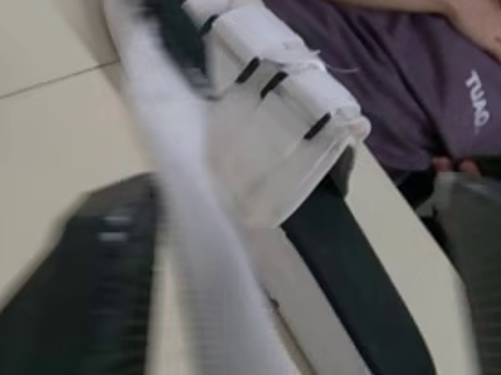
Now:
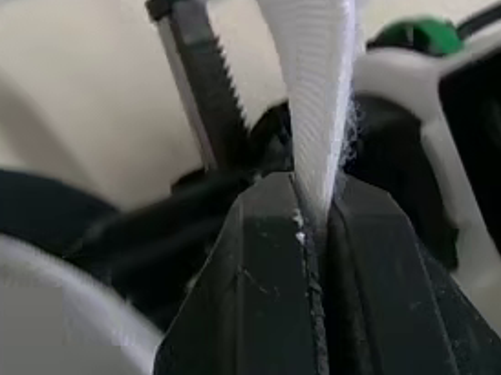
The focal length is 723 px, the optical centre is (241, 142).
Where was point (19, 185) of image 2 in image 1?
out of view
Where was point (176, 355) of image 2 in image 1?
on the gripper
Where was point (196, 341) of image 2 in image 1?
on the gripper
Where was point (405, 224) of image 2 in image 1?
on the gripper
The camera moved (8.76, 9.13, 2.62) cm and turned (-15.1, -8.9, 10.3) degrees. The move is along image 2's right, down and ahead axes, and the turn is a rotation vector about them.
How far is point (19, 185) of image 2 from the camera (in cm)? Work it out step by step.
In image 1: out of view, so can't triangulate
Estimated depth ≈ 15.5 cm
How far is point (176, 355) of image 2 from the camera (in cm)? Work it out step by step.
In image 1: it moves with the camera, so can't triangulate
Estimated depth ≈ 6.5 cm
